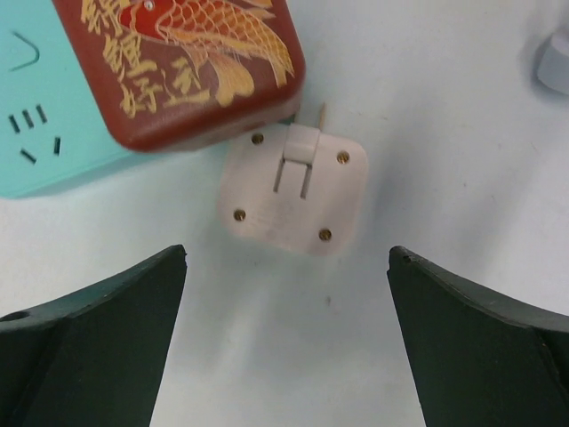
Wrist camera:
L/R of the pale blue power strip w.r.t. gripper: Left
the pale blue power strip forward separation from fingertips along the approach axis: 0.04 metres
